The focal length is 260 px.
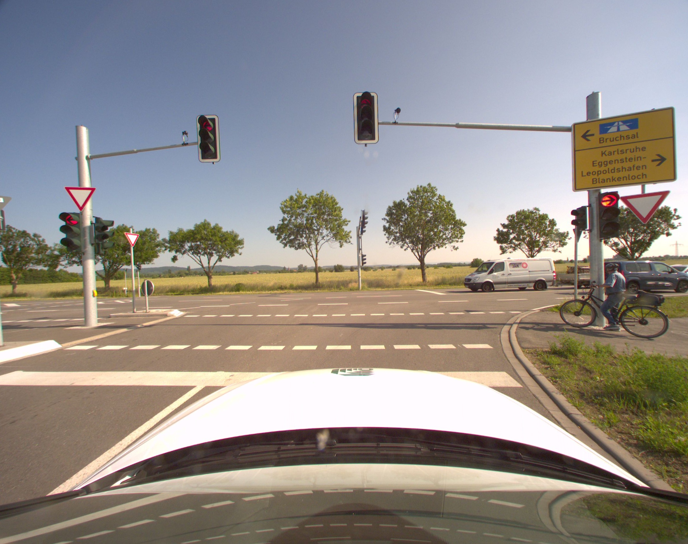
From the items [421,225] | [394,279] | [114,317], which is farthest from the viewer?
[394,279]

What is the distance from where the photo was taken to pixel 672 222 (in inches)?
1337

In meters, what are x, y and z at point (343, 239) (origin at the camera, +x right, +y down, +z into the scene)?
(-0.71, -3.95, 33.94)

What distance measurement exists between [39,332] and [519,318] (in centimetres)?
1375

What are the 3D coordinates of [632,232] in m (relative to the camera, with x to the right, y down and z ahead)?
(35.82, -4.75, 32.54)

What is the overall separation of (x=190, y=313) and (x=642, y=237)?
49389mm

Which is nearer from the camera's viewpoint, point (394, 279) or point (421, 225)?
point (421, 225)

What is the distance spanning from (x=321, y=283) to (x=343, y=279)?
4240mm

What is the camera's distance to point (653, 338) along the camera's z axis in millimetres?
5726

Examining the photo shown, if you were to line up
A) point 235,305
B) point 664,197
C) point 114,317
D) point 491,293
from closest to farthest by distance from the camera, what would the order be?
point 664,197 → point 114,317 → point 235,305 → point 491,293

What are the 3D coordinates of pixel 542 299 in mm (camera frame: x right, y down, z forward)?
(9314, 1394, 12376)

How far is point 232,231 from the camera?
36.1 m

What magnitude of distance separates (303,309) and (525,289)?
16.9 metres

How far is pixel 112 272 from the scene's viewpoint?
1374 inches

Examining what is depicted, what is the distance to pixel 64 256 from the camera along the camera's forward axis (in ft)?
114

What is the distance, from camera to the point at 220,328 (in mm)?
7211

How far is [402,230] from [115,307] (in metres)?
31.8

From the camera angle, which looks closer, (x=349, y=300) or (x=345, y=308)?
(x=345, y=308)

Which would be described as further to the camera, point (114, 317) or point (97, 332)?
point (114, 317)

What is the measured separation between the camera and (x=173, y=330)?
7.12 metres

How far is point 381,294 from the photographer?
18.3 meters

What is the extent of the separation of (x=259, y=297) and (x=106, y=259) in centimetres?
2852

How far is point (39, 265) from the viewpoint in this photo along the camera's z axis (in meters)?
35.5
